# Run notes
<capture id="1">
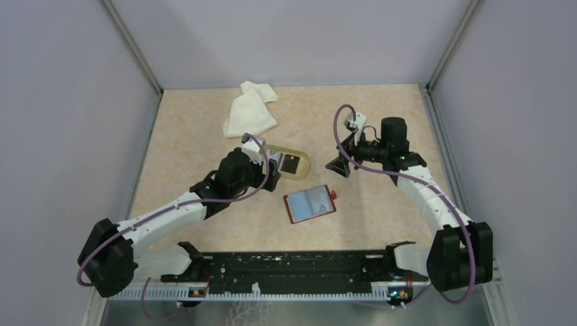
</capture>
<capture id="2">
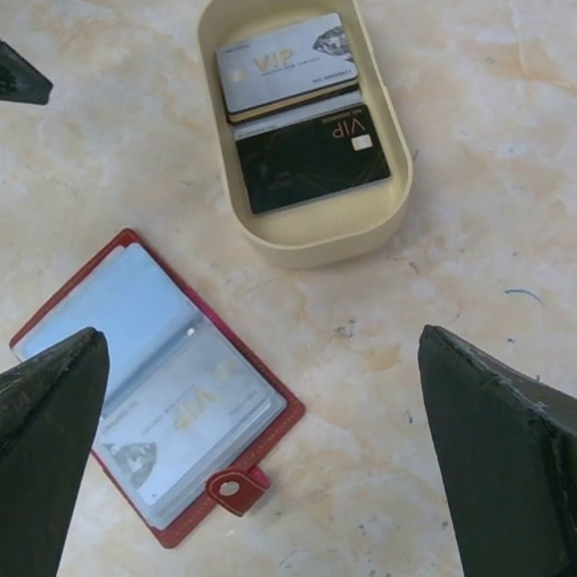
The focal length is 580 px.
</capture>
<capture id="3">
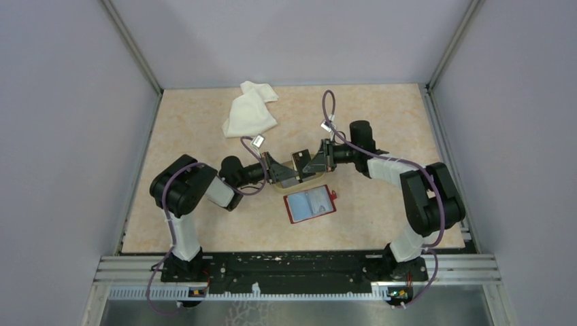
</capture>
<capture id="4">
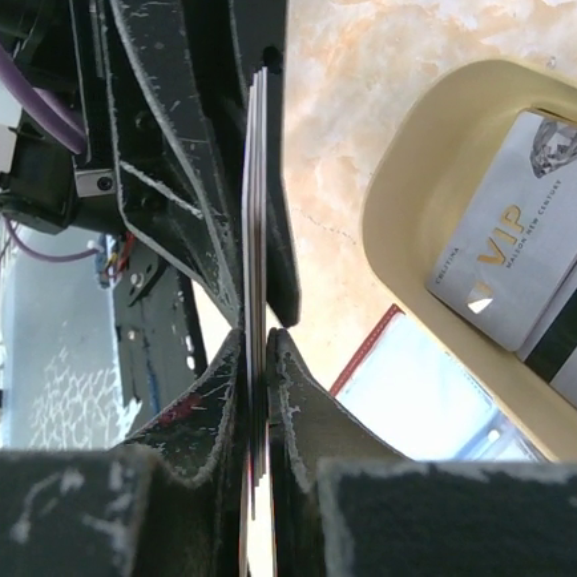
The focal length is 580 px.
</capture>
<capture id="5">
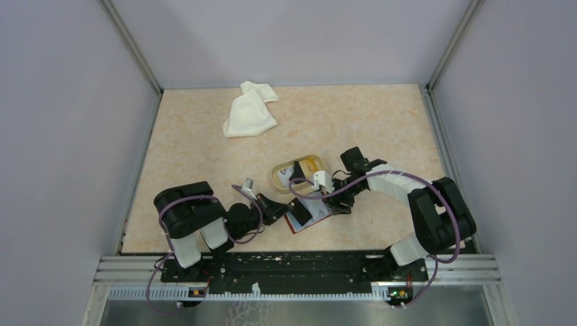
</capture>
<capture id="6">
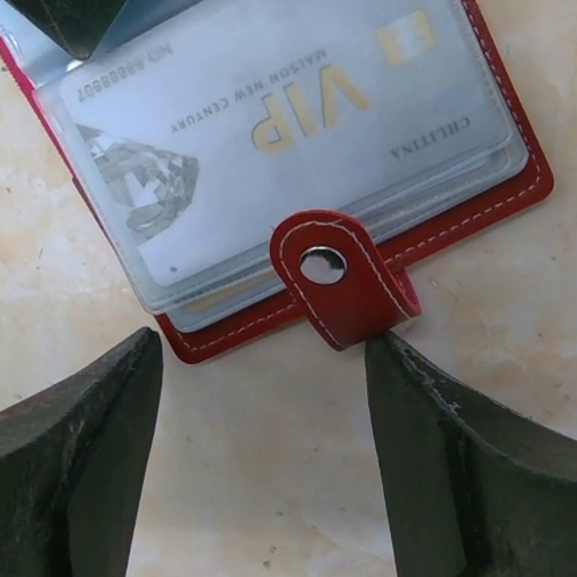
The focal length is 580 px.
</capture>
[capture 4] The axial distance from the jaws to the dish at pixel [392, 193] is 11.0 cm.
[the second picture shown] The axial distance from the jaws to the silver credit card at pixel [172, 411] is 5.9 cm.
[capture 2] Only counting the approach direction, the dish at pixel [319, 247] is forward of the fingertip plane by 12.3 cm.
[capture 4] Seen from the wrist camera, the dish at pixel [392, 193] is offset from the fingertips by 5.6 cm right.
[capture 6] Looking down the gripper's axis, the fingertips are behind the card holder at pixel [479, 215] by 1.4 cm.
